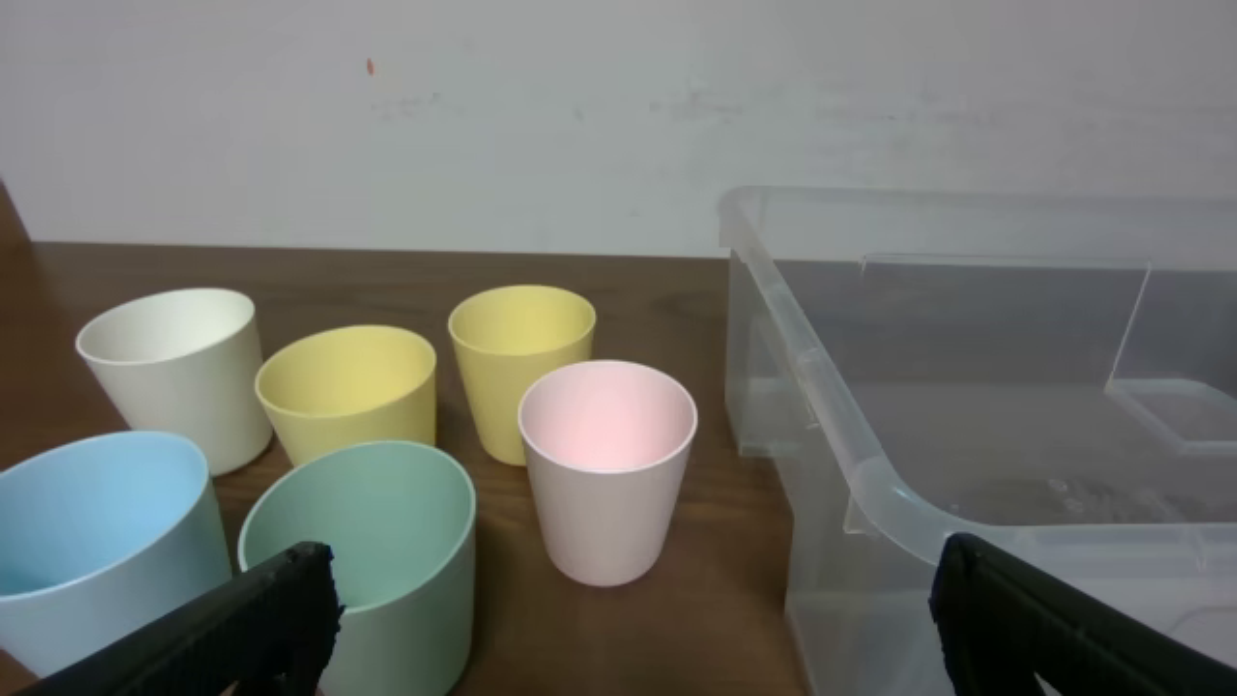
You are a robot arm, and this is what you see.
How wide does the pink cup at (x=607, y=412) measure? 2.4 inches
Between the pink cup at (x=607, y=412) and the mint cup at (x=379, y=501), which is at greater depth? the pink cup
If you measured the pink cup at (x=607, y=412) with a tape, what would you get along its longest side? 4.0 inches
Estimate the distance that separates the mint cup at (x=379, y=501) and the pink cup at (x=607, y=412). 4.3 inches
